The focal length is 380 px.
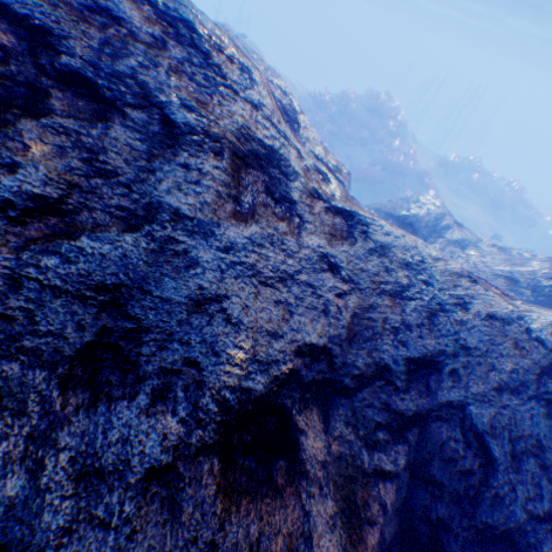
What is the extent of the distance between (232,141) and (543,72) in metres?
69.7

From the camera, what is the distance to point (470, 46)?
5964cm

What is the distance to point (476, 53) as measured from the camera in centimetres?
6437

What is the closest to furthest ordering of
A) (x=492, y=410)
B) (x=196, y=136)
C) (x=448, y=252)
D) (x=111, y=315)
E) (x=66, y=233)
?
1. (x=66, y=233)
2. (x=111, y=315)
3. (x=196, y=136)
4. (x=492, y=410)
5. (x=448, y=252)

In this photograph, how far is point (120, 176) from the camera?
2164 millimetres

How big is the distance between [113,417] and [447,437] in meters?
2.63

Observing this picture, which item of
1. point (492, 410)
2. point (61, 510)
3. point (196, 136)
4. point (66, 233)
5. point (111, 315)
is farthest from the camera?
point (492, 410)

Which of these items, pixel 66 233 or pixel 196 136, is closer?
pixel 66 233

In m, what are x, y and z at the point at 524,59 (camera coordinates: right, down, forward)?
(31.83, -27.83, 51.41)

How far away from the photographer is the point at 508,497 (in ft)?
9.88

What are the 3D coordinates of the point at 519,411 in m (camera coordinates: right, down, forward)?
(2.05, 1.16, 3.26)

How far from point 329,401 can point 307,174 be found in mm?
2018

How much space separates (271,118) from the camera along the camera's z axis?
3.31 m

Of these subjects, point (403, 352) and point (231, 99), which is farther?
point (403, 352)

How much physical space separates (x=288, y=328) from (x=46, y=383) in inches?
57.5

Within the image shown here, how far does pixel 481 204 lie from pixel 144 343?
27478mm

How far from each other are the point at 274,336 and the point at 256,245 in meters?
0.64

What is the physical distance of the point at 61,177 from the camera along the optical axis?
197cm

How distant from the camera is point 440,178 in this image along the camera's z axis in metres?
25.4

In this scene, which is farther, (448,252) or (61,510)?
(448,252)

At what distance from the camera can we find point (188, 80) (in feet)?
9.21

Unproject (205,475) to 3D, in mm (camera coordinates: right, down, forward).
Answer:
(-380, 1071, 1956)

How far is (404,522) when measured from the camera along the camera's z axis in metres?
3.19
